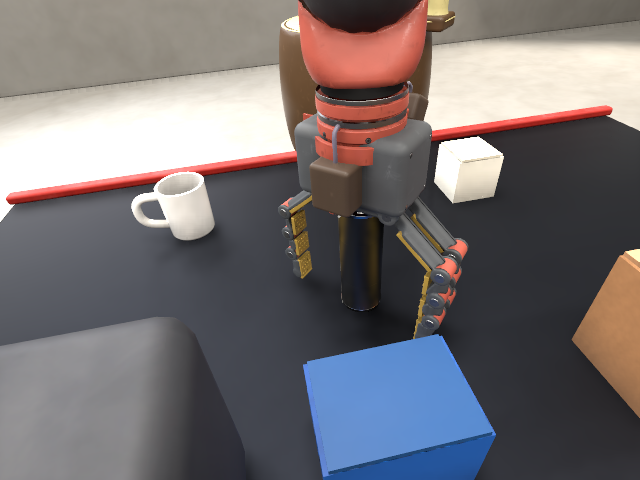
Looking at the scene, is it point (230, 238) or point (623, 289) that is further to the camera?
point (230, 238)

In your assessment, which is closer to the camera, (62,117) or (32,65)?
(62,117)

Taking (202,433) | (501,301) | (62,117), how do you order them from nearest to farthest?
(202,433) → (501,301) → (62,117)

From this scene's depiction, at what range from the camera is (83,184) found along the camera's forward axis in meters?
0.60

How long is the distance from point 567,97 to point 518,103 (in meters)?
0.45

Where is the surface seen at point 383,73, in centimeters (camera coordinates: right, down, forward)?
(3.8, -9.9, 22.5)

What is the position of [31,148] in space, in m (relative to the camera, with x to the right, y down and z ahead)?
(-2.421, -0.768, 3.169)

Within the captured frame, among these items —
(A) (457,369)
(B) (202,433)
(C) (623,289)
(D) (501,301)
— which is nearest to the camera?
(B) (202,433)

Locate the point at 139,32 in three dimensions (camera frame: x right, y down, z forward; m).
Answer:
(-2.043, -2.349, 4.275)

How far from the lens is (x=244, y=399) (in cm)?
31.5

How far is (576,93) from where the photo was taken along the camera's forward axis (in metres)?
3.32

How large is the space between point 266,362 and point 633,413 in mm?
291

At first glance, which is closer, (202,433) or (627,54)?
(202,433)

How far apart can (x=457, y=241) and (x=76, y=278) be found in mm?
426

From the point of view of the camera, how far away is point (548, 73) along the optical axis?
12.441 ft

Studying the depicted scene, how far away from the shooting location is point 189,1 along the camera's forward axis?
418.9 centimetres

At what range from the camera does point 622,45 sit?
4.40 metres

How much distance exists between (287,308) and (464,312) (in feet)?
0.58

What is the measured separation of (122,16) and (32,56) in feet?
3.67

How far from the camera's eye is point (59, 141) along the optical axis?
3.25 m

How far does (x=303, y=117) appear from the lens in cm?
90.8

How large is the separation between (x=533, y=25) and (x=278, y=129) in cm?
423.2

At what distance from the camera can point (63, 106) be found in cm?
400.5
